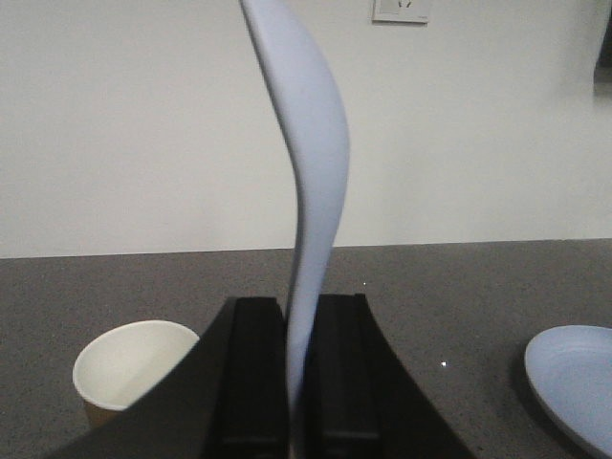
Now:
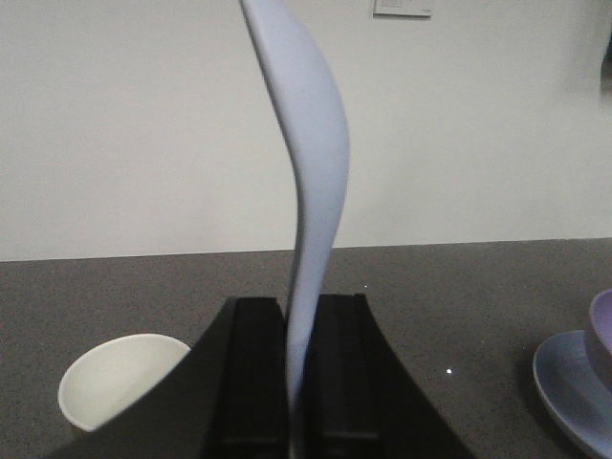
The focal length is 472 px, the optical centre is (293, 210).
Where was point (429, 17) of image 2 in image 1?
[426, 24]
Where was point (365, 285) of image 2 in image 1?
[364, 283]
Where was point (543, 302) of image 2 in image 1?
[537, 300]
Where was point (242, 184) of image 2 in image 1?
[245, 184]
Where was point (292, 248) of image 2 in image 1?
[292, 247]
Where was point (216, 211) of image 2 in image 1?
[220, 211]
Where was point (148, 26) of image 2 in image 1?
[156, 31]
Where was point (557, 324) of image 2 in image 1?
[550, 320]
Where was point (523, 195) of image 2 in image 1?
[519, 196]
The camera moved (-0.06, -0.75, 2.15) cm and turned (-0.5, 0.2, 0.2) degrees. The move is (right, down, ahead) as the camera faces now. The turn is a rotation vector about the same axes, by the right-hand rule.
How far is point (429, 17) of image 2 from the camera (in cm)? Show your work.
Match in image 1: (426, 24)
Lens distortion: small
Corrected for the turn = (426, 24) rotated by (0.5, -0.2, -0.2) degrees = (424, 19)
Disparity in x = 424 - 429 = -5 px, too small to triangulate
Depth by eye ≈ 65.6 cm
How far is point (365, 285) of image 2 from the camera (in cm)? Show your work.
Match in image 1: (364, 283)
Lens distortion: small
Corrected for the turn = (364, 283) rotated by (0.5, -0.2, -0.2) degrees = (362, 279)
Disparity in y = 279 - 285 = -6 px, too small to triangulate
Depth by eye ≈ 67.3 cm
